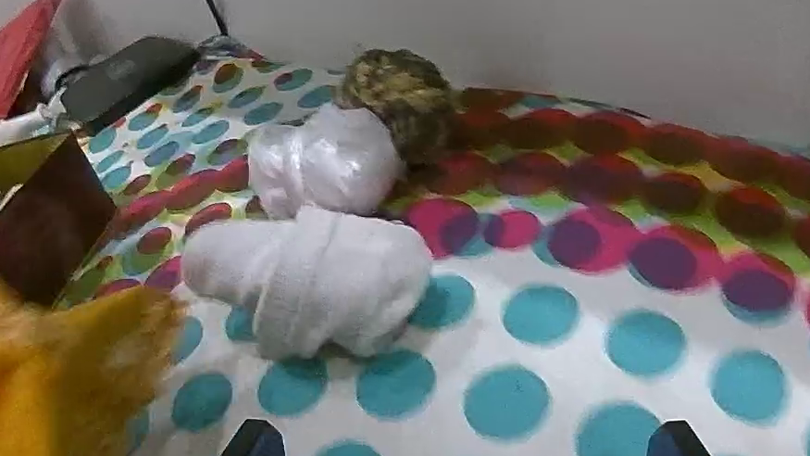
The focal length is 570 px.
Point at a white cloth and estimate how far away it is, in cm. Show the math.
Location: (319, 277)
Endpoints: (305, 207), (308, 356)
Apparent span = sqrt((308 - 305)**2 + (356 - 207)**2) = 149 px
True span ~ 4.5 cm
Depth = focal length * true span / apparent span = 570 * 4.5 / 149 = 17.2 cm
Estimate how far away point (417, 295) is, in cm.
16.7
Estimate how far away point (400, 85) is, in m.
0.213
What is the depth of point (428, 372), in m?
0.171
